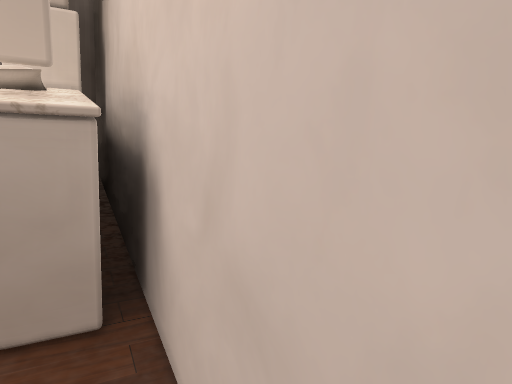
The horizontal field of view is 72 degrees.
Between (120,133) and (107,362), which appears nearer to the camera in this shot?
(107,362)

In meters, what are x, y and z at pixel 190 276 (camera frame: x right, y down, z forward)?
(-0.160, 0.207, 0.863)

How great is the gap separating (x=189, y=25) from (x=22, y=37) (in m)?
0.65

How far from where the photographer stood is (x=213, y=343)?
2.430ft

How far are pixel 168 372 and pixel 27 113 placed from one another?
833 millimetres

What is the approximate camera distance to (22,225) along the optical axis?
100.3cm

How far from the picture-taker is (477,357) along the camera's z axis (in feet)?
0.83

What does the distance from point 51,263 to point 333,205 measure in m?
1.00

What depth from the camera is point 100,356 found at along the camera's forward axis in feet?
3.59

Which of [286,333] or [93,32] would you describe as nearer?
[286,333]

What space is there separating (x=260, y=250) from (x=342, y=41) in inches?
12.28

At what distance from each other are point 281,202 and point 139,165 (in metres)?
1.05

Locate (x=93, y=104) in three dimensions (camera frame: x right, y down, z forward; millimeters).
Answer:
(-491, -264, 1065)

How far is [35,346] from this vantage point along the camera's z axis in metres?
1.11

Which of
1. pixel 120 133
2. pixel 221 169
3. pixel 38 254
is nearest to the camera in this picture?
pixel 221 169

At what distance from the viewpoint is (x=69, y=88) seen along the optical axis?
2.16 metres

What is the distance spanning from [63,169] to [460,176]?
3.380ft

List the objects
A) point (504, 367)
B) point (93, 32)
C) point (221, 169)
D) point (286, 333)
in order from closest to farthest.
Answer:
point (504, 367)
point (286, 333)
point (221, 169)
point (93, 32)

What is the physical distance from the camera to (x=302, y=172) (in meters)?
0.43

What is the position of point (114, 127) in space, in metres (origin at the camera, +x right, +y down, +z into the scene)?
(-0.818, -0.373, 2.039)

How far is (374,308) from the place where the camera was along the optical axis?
1.115 feet

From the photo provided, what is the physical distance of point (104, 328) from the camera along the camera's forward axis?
1.22 meters

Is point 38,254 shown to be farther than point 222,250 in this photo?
Yes
